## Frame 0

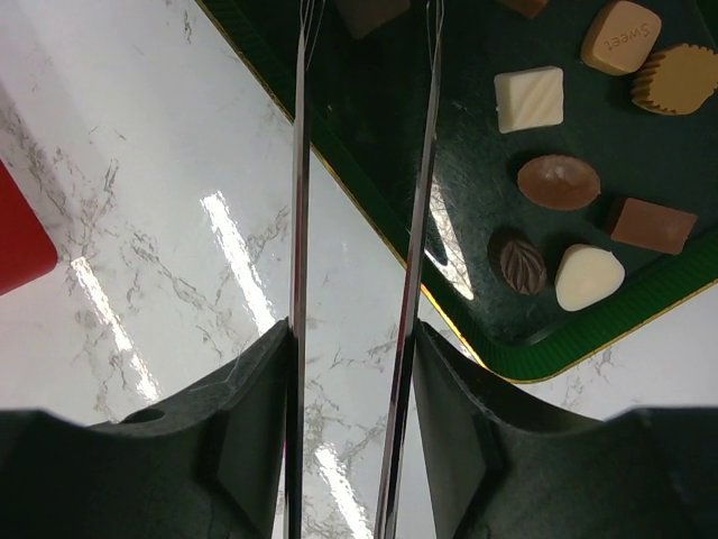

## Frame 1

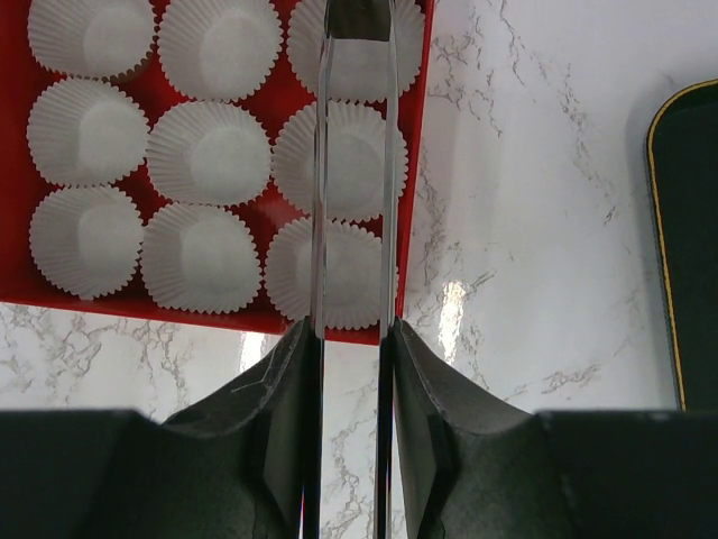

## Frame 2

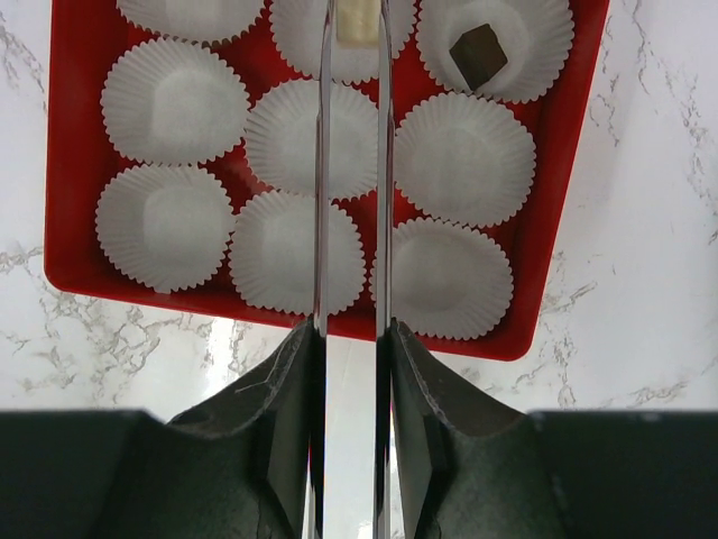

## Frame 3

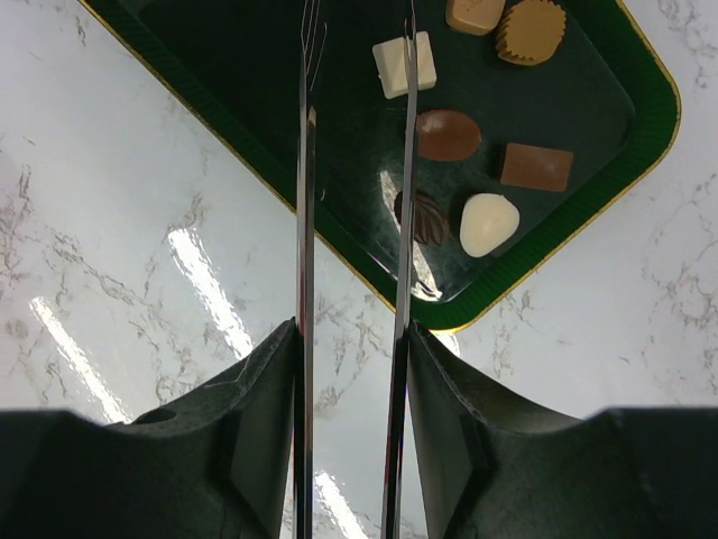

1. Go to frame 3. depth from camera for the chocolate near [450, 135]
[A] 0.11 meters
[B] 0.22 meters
B
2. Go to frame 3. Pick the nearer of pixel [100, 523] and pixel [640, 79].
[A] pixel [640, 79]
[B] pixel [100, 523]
B
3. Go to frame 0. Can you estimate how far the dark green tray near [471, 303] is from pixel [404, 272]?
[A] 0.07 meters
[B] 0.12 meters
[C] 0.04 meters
C
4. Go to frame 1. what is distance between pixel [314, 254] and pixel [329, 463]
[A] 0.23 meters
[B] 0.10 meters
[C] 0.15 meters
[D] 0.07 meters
C
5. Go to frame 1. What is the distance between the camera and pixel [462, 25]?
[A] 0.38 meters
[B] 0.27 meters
B
